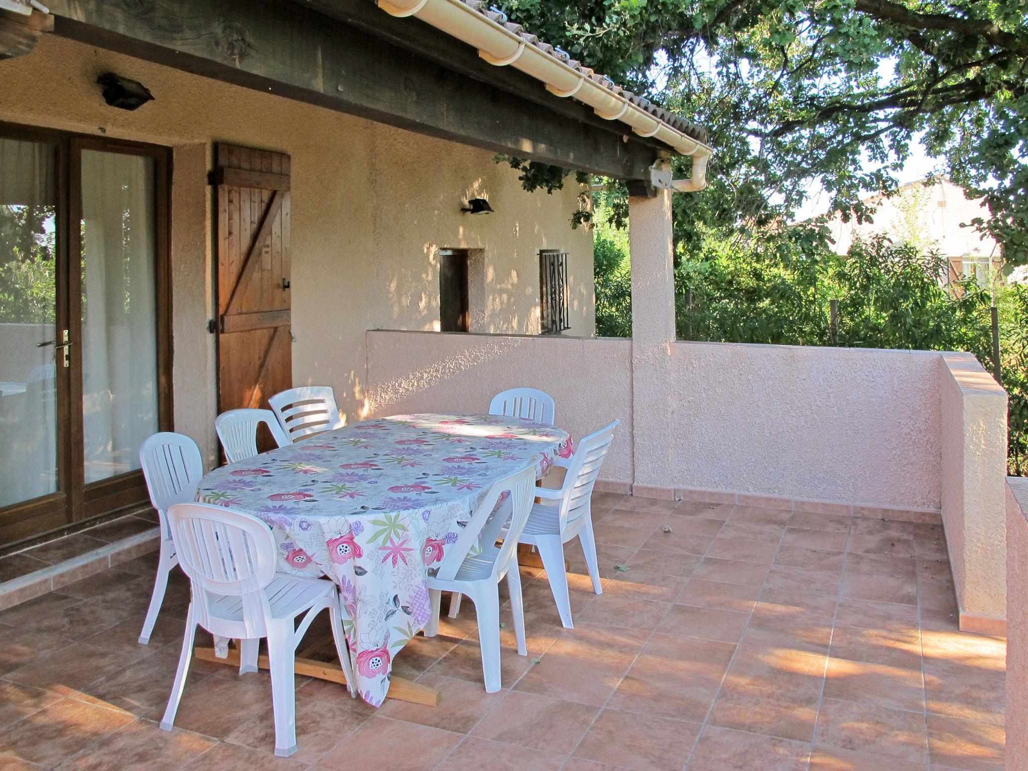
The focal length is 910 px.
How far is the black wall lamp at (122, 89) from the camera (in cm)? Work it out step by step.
Edge pixels: (97, 78), (154, 98)
Actual size ~ 32.0 cm
Size in pixels = sqrt((154 - 97)**2 + (98 - 78)**2) = 60 px
Distance = focal length * actual size / size in pixels = 910 * 32.0 / 60 = 485.3 cm
